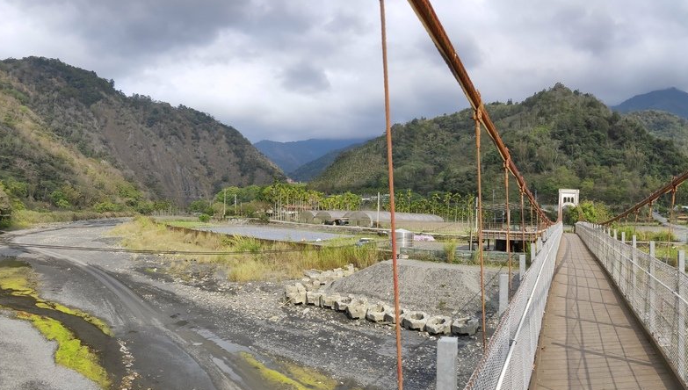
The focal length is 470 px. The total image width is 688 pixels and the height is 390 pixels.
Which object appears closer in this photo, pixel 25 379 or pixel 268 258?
pixel 25 379

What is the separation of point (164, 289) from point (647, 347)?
1828 cm

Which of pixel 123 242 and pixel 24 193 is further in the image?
pixel 24 193

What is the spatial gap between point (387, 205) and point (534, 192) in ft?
82.3

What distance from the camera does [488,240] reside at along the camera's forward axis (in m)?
30.0

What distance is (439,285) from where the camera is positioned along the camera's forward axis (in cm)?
1631

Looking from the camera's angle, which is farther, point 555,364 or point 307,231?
point 307,231

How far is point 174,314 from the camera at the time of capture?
15552mm

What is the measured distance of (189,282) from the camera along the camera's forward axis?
21.4 metres

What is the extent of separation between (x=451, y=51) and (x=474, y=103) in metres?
1.58

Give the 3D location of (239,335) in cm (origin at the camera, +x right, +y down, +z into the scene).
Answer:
(-291, 392, 1298)

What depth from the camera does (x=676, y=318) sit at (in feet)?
15.4

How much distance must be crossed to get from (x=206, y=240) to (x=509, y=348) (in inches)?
1237

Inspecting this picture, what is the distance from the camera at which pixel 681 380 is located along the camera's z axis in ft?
14.2

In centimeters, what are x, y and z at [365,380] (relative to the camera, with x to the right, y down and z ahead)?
(43, 377, 936)

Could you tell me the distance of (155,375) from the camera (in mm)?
10009

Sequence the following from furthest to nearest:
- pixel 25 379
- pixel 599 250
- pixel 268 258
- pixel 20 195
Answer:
pixel 20 195 → pixel 268 258 → pixel 599 250 → pixel 25 379

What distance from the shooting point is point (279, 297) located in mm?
17469

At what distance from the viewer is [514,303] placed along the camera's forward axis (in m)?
3.59

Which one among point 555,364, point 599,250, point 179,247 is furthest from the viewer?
point 179,247

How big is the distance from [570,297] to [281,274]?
14746mm

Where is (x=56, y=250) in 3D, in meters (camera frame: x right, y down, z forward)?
(-19.88, 3.90, 32.71)

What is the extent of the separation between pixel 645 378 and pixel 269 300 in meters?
13.8
